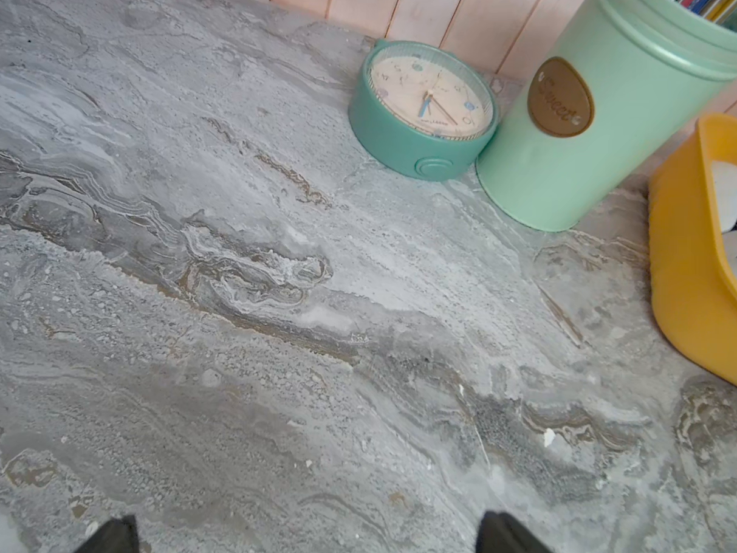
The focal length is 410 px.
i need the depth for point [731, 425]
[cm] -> That's 33.1 cm.
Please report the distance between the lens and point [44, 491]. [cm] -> I'd estimate 16.6 cm.
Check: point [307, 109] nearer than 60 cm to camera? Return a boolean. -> true
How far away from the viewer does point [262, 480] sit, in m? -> Approximately 0.201 m.
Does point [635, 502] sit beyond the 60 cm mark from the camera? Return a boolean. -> false
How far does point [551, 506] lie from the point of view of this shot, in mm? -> About 250 mm.
